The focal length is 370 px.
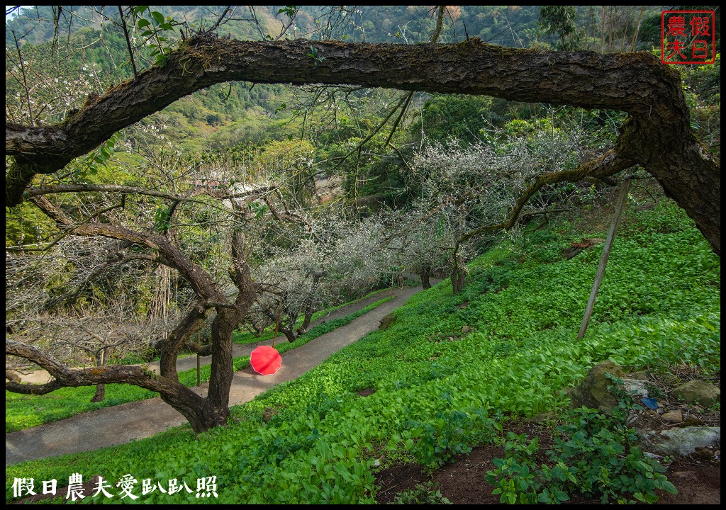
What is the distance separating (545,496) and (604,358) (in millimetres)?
2559

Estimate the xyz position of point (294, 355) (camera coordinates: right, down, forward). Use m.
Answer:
(-2.49, 3.68, 13.52)

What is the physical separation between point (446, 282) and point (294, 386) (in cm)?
933

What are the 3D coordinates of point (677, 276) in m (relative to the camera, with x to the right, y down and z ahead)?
(5.61, 0.39, 6.62)

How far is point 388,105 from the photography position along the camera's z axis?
11.3ft

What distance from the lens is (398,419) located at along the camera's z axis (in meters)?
4.01

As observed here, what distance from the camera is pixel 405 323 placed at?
11.9 meters

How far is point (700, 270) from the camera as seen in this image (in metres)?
6.50

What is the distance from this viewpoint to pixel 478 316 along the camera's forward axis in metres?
9.24

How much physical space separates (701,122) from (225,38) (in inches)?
432

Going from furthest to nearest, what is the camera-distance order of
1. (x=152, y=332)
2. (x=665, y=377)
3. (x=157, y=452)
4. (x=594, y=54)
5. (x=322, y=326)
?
(x=322, y=326) → (x=152, y=332) → (x=157, y=452) → (x=665, y=377) → (x=594, y=54)

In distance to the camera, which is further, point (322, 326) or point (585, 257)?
point (322, 326)

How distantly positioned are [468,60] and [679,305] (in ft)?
18.9

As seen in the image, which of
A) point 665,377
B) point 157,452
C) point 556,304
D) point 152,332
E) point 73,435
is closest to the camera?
point 665,377

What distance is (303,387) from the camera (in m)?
8.52

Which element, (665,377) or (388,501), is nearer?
(388,501)

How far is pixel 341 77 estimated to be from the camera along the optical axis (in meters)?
2.31

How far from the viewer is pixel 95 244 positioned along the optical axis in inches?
248

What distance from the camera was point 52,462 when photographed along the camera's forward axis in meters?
7.08

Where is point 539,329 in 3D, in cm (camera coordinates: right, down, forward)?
(335, 141, 706)

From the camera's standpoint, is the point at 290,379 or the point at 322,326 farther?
the point at 322,326

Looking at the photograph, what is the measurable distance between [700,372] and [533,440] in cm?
190

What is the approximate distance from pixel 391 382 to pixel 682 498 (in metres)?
4.67
